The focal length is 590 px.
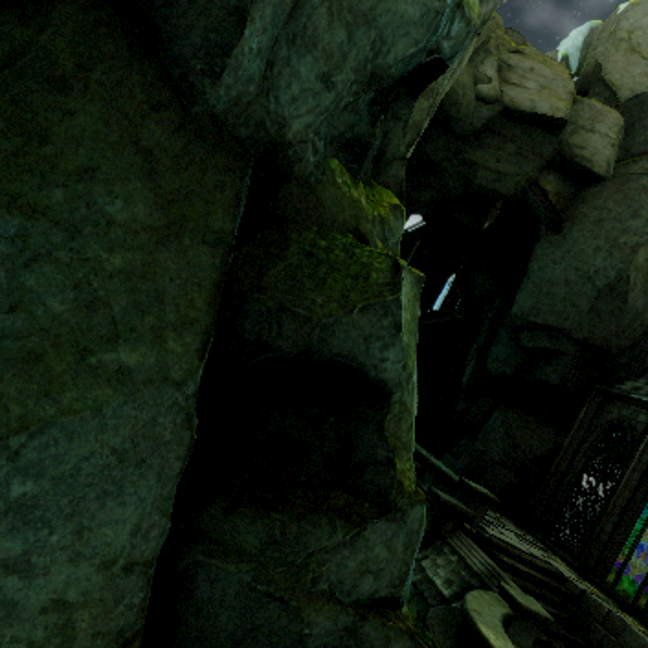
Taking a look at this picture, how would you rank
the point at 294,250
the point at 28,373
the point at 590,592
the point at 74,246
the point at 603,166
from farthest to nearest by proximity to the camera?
the point at 603,166 → the point at 590,592 → the point at 294,250 → the point at 74,246 → the point at 28,373

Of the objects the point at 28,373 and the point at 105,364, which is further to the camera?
the point at 105,364

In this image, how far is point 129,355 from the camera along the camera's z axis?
3693 mm

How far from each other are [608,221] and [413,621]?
19519 mm

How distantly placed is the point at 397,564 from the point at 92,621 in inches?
99.2

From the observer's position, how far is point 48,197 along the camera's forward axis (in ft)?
11.2

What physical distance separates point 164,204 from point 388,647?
4.04 metres

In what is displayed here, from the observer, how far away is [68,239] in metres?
3.49

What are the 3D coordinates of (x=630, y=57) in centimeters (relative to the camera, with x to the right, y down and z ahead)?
(1170, -1033, 2367)

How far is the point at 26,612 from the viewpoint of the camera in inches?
134

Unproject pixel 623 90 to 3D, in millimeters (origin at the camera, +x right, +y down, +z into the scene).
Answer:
(11075, -8777, 22961)

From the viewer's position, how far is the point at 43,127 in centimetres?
342

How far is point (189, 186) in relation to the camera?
4115 millimetres

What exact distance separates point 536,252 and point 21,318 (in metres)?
22.3

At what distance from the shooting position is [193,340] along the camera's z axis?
4017 mm

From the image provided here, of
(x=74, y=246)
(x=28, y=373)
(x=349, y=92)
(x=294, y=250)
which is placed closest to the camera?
(x=28, y=373)

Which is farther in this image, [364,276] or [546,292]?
[546,292]

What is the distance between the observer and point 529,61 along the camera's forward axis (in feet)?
70.2

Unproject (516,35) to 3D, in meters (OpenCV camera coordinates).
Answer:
(8.28, -12.64, 26.28)

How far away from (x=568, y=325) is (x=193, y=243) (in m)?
20.3

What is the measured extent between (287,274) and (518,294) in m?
20.1

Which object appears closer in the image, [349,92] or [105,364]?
[105,364]

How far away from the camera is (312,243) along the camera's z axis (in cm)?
534
